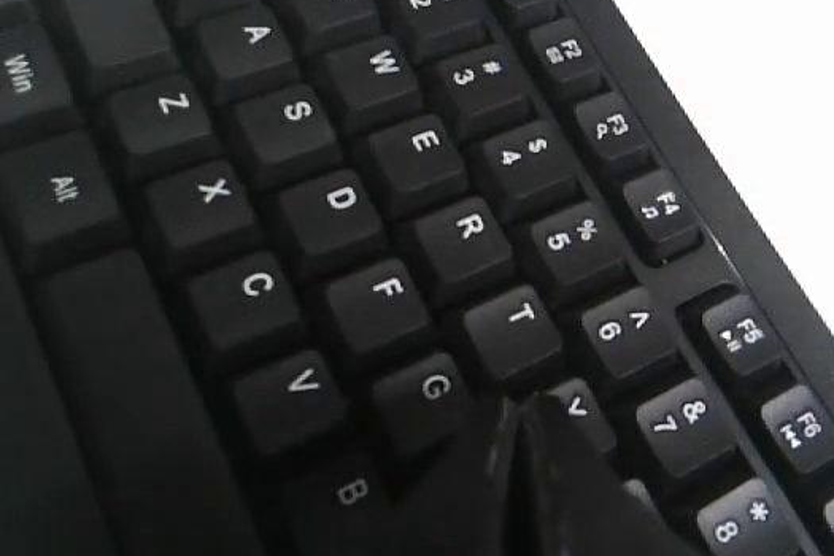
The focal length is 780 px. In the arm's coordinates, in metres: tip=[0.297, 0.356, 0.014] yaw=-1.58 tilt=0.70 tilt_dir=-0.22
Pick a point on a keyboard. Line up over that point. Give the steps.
Keyboard: pixel (343, 183)
Going straight down, the gripper lands at: (507, 496)
Error right in the picture ≈ -0.030 m
Error up in the picture ≈ 0.054 m
Picture right, in the arm's axes = (cos(yaw), sin(yaw)) = (cos(-1.58), sin(-1.58)) = (-0.009, -1.000)
Picture up, in the arm's axes = (-sin(yaw), cos(yaw)) = (1.000, -0.009)
Move = error right × picture right + error up × picture up = -0.030 × (-0.009, -1.000) + 0.054 × (1.000, -0.009) = (0.054, 0.030) m
Goal = tip + move = (0.297, 0.356) + (0.054, 0.030) = (0.351, 0.386) m
Distance to move = √(0.054² + 0.030²) = 0.062 m
Lined up already (within 0.02 m)? 0.062 ≥ 0.02, so no
